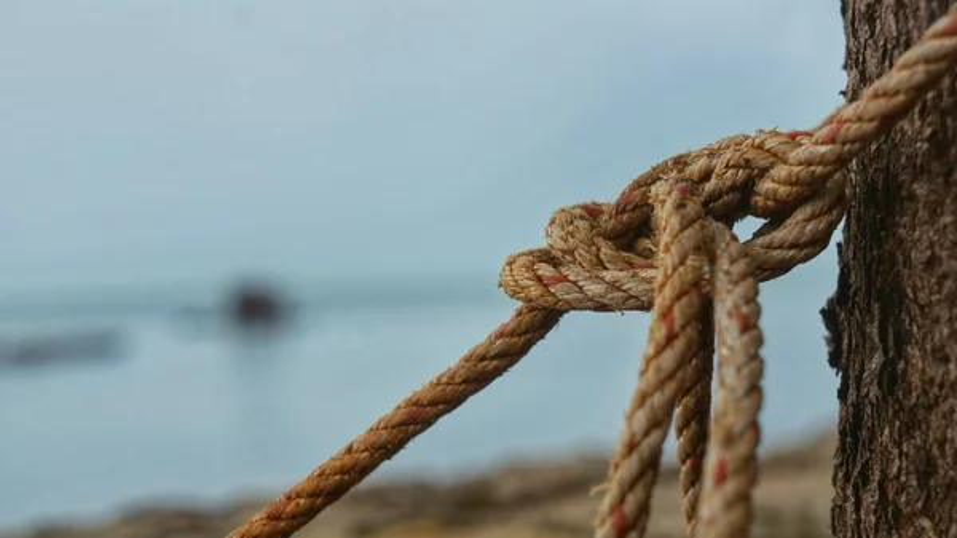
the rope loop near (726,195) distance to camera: 66 cm
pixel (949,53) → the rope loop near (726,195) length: 11 cm
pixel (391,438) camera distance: 73 cm
